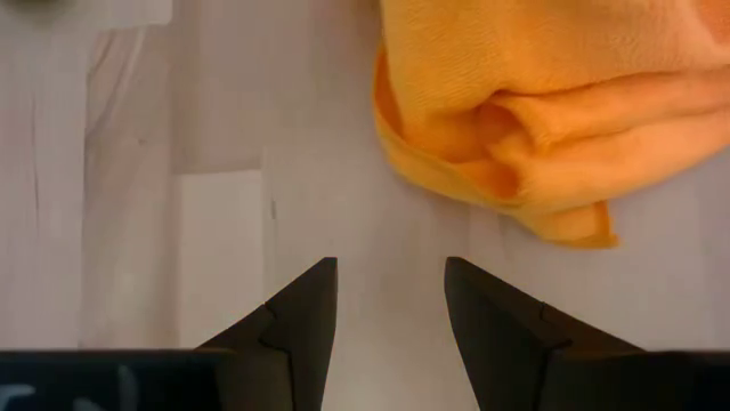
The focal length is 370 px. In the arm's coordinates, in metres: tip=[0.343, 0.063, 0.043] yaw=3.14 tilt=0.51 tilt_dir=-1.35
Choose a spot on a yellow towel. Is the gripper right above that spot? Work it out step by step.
Yellow towel: at (553, 98)
Going straight down, the gripper lands at: (403, 266)
Gap right in the image ≈ 0.054 m
Gap up in the image ≈ 0.059 m
Image right, in the arm's axes = (cos(yaw), sin(yaw)) = (cos(3.14), sin(3.14)) = (-1.000, 0.002)
Image up, in the arm's axes = (-sin(yaw), cos(yaw)) = (-0.002, -1.000)
Move = gap right × image right + gap up × image up = 0.054 × (-1.000, 0.002) + 0.059 × (-0.002, -1.000) = (-0.054, -0.059) m
Goal = tip + move = (0.343, 0.063) + (-0.054, -0.059) = (0.289, 0.004) m
Distance to move = √((-0.054)² + (-0.059)²) = 0.080 m
Lined up (within 0.02 m)? 0.080 ≥ 0.02, so no
